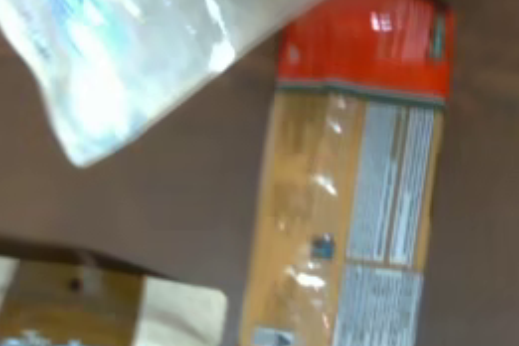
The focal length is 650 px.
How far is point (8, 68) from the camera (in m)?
0.35
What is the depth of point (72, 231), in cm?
35.2
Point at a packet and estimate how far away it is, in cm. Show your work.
Location: (364, 60)
Opposite edges: (253, 262), (420, 286)
Size in the image = √((420 - 253)² + (286 - 262)²) = 169 px
Physical size ≈ 8.3 cm
Distance = focal length × physical size / size in the image = 650 × 8.3 / 169 = 31.9 cm
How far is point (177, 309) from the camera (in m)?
0.34
